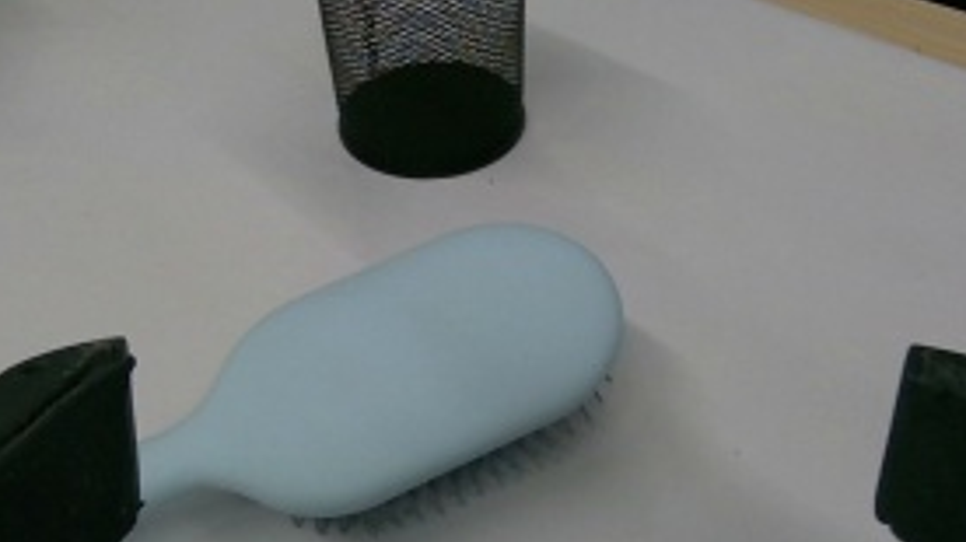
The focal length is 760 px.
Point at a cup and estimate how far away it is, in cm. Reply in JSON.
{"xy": [425, 29], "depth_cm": 26.8}
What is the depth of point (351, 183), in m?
0.316
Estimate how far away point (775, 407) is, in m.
0.229
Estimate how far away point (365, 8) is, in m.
0.266
